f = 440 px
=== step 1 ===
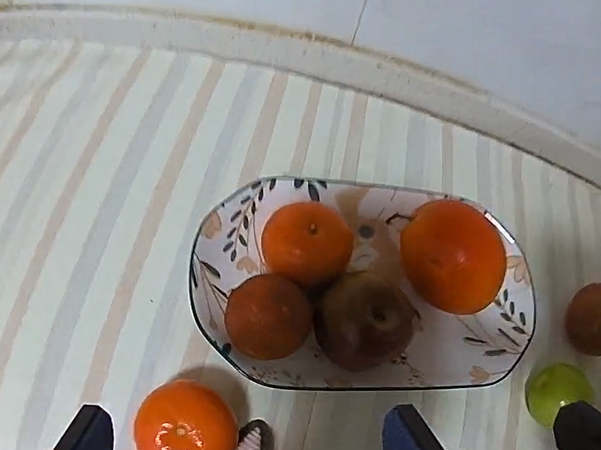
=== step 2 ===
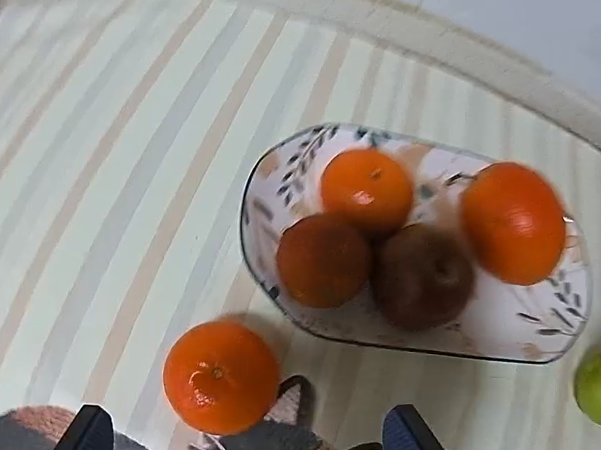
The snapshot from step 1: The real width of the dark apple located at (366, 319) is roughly 6 cm.
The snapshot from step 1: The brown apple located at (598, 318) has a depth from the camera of 29 cm.
